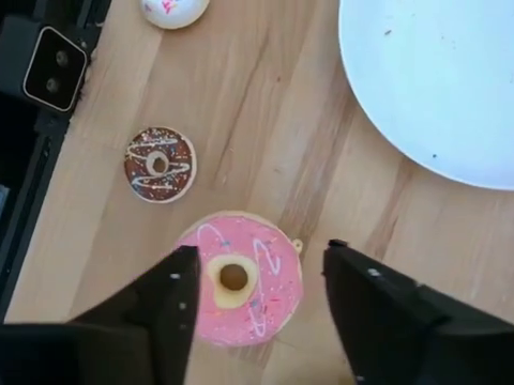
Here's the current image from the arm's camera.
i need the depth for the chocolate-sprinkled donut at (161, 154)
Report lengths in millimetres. 218mm
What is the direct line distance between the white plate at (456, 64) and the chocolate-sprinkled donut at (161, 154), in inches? 7.5in
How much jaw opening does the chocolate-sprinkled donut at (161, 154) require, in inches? 1.8in
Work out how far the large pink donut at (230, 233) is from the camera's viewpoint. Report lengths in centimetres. 20.2cm
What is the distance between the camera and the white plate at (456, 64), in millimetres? 213mm
